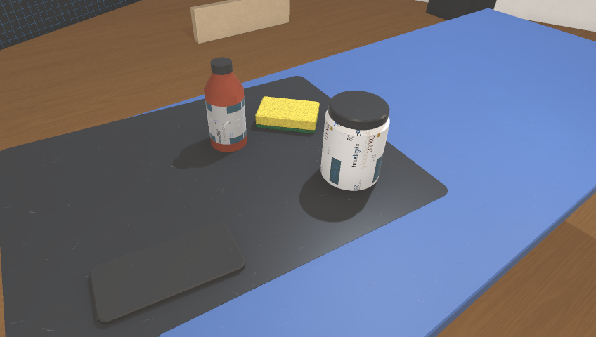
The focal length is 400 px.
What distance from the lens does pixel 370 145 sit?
20.14 inches

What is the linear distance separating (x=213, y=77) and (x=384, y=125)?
248mm

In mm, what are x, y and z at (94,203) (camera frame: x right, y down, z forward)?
(-271, 46, 533)

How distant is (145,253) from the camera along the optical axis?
46.2cm

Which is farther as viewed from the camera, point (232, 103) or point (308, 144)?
point (308, 144)

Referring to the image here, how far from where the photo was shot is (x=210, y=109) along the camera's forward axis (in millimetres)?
585

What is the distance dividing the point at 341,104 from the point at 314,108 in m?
0.173

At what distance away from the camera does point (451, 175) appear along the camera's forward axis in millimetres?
600

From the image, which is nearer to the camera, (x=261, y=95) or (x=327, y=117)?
(x=327, y=117)

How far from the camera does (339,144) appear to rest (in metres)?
0.518

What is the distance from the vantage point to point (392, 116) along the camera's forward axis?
72.4 cm

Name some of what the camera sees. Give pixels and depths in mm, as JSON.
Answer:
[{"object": "jar", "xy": [354, 140], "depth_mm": 504}, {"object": "bottle", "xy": [225, 107], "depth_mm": 577}, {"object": "sponge", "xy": [287, 114], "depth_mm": 670}]

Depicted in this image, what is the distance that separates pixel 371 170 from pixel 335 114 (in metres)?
0.097

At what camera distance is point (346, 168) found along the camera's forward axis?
21.06 inches

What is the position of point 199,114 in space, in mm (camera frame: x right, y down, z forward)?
(-175, -95, 709)

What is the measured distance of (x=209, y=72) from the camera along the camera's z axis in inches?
89.53

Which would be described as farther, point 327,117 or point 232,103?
point 232,103

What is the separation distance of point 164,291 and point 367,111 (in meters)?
0.319
